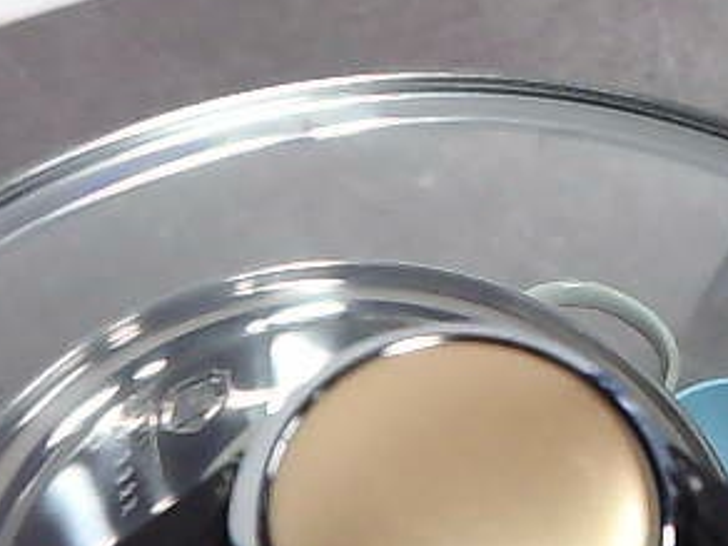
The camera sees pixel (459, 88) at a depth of 21 cm.
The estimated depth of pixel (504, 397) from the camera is 11 cm.
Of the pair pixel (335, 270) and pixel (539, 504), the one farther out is pixel (335, 270).
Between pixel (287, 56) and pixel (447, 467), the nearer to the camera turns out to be pixel (447, 467).
